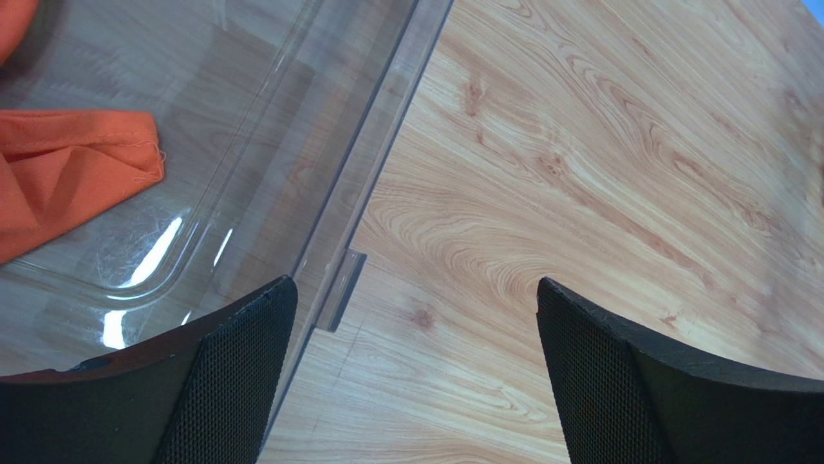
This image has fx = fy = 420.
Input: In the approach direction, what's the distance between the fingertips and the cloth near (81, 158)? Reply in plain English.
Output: 69 mm.
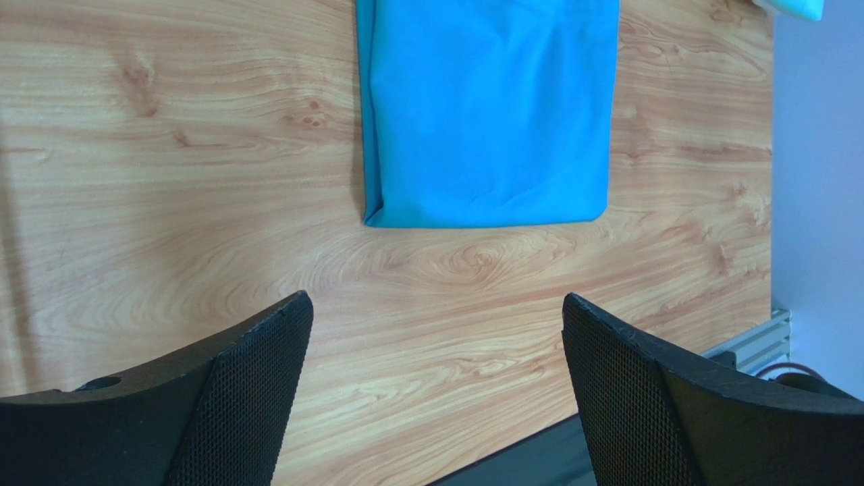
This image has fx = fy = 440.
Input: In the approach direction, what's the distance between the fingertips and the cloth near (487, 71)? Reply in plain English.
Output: 223 mm.
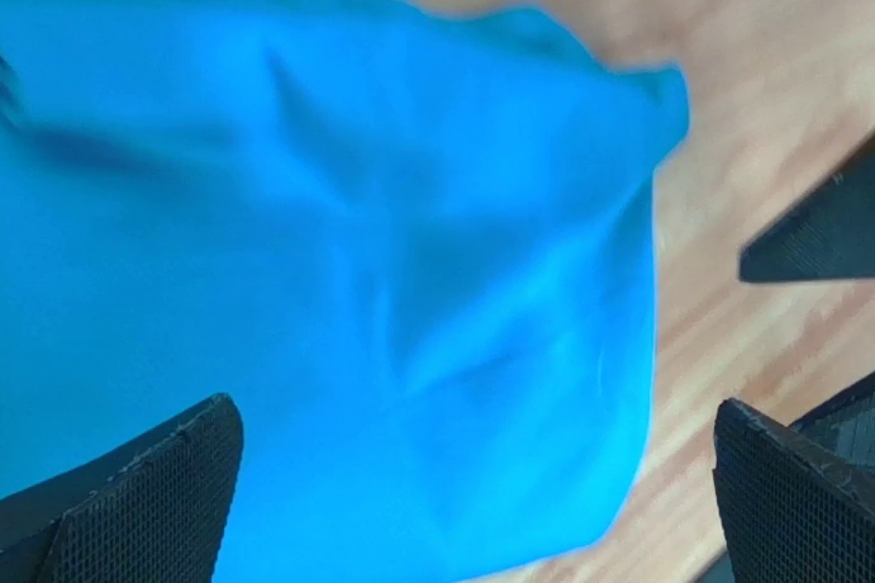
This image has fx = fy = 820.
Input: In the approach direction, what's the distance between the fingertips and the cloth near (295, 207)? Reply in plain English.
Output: 106 mm.
